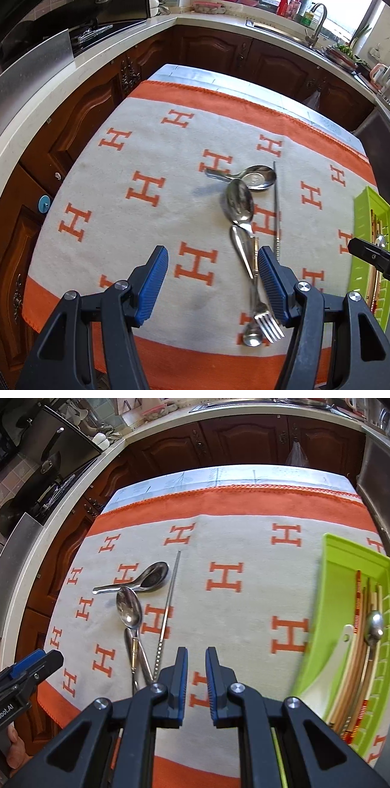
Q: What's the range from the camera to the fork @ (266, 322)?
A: Roughly 17.4cm from the viewpoint.
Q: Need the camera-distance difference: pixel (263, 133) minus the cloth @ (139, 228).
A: About 10.3cm further away.
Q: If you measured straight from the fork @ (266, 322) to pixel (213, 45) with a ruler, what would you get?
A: Around 95.2cm, point to point.
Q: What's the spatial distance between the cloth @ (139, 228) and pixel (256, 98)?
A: ~38.8cm
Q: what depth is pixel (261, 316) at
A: It's roughly 18.1cm from the lens.
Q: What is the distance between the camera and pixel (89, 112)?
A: Roughly 36.6cm.
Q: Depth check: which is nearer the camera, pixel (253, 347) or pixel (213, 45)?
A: Should be pixel (253, 347).
